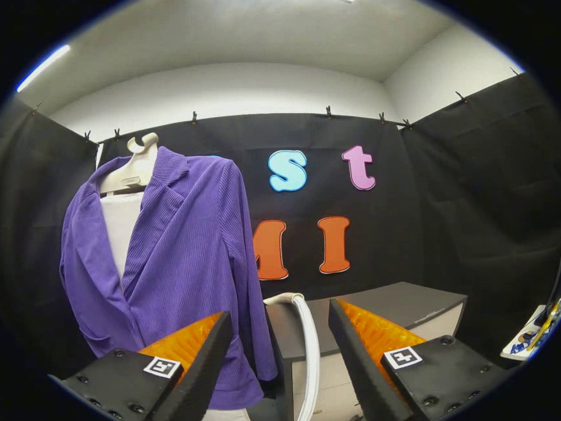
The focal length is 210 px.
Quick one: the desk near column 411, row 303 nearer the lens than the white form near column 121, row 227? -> no
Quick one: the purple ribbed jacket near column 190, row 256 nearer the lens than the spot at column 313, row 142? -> yes
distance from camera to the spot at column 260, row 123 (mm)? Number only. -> 1097
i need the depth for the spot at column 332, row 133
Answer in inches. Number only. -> 43.4
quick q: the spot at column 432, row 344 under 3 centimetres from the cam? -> no
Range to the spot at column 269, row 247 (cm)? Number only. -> 95.7
